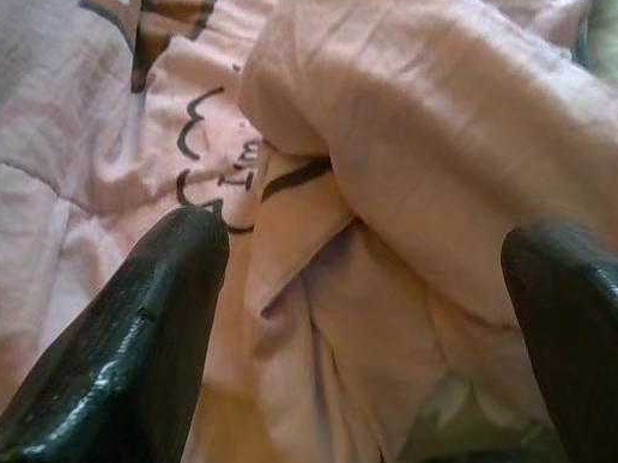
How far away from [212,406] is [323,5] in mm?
185

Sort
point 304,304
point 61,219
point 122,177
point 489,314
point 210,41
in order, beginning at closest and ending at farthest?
point 489,314 → point 304,304 → point 61,219 → point 122,177 → point 210,41

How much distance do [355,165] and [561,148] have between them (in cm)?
7.7

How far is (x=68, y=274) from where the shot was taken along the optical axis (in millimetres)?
252

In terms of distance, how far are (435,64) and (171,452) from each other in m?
0.15

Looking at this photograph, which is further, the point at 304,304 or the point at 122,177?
the point at 122,177

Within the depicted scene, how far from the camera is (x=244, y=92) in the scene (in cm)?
22.3

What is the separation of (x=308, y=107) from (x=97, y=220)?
0.15 meters

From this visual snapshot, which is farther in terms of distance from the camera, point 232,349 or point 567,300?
point 232,349

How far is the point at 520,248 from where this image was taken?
0.10m

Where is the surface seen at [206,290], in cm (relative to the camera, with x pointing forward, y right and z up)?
(9.2, -1.9, -1.1)

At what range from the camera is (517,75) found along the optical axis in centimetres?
16.5

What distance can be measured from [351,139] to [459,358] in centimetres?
11.1

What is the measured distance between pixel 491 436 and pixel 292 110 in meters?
0.20

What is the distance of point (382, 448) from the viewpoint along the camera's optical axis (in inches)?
8.84

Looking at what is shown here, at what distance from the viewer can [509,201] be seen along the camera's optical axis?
175mm

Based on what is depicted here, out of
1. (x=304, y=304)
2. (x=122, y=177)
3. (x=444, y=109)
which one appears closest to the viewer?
(x=444, y=109)

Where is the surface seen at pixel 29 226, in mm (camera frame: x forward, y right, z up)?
(254, -145, 3)

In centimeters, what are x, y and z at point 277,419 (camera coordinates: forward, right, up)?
(20.4, -1.3, -7.9)

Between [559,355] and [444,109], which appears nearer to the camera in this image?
[559,355]

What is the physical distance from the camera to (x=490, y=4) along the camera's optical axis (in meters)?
0.24

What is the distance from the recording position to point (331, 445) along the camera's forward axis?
0.689 feet

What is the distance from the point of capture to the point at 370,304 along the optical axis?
0.22 metres
